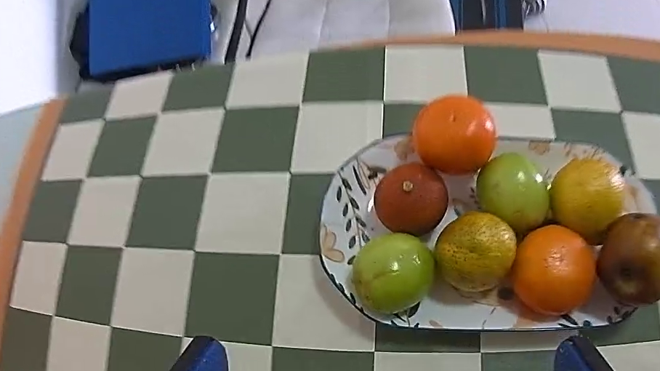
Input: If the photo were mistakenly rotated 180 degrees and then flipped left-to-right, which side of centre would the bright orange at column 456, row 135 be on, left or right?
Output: right
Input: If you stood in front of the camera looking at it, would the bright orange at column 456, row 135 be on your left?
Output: yes
